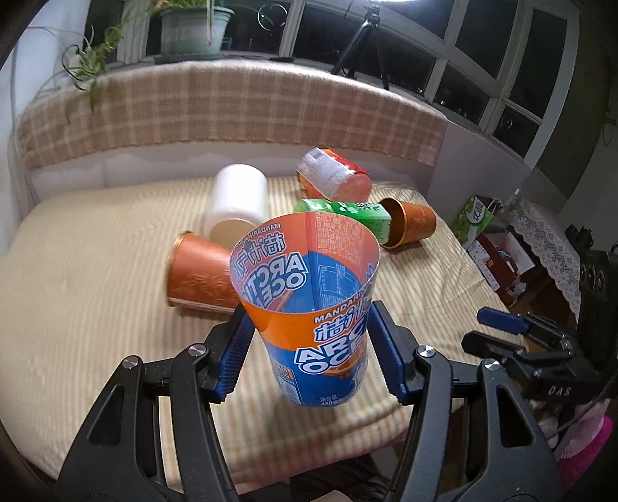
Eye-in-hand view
Prompt: Range to the spot at pixel <157, 303>?
Response: About 0.199 meters

Prompt: what is distance of the spot at pixel <328, 268> to the camera
Response: About 0.127 meters

Prompt: How far does the spot at pixel <311, 228> lie from the point of view of this shot?
Response: About 0.122 meters

Prompt: Work out how far the spot at pixel <398, 234> is from the camera's viewpoint.
Response: About 0.313 meters

Prompt: The spot at pixel <130, 108> is how far from the camera?
Response: About 0.243 meters

Prompt: checking depth order, the spot at pixel <507, 233> or the spot at pixel <273, 284> nearer the camera?
Response: The spot at pixel <273, 284>

Prompt: Find the distance between the spot at pixel <507, 233> and the spot at pixel <157, 303>.
Response: About 1.049 meters

